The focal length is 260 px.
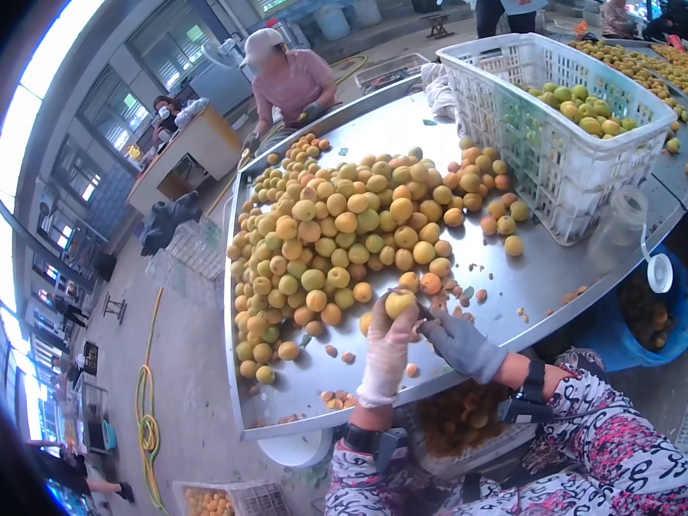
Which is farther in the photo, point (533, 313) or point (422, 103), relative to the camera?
point (422, 103)

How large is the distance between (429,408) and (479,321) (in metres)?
0.366

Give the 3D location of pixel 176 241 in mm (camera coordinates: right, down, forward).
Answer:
(-906, -89, 1201)

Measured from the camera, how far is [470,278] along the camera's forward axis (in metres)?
0.469

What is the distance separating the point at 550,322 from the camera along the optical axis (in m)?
0.320

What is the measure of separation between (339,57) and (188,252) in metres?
2.730

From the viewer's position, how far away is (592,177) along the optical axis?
24.6cm

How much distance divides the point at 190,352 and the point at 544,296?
5.373 feet

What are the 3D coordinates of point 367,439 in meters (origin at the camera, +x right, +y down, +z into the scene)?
(0.023, 0.241, 0.289)

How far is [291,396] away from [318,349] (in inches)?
5.07

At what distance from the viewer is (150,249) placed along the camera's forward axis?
3.117 feet

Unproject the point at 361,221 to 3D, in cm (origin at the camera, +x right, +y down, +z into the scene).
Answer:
(3.6, -7.7, 54.2)

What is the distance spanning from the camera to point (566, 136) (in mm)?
246

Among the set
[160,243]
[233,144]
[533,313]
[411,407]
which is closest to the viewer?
[533,313]

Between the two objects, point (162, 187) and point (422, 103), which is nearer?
point (422, 103)

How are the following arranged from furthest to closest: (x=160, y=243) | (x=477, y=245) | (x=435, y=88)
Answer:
(x=160, y=243)
(x=435, y=88)
(x=477, y=245)

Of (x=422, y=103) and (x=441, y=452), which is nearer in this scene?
(x=441, y=452)

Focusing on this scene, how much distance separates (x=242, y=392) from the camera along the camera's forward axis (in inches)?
22.09

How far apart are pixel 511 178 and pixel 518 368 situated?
0.444 m

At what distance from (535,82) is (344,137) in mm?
700

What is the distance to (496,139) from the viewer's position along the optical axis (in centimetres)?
48.5

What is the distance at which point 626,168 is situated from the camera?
220 millimetres

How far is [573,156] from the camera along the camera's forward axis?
0.839 feet
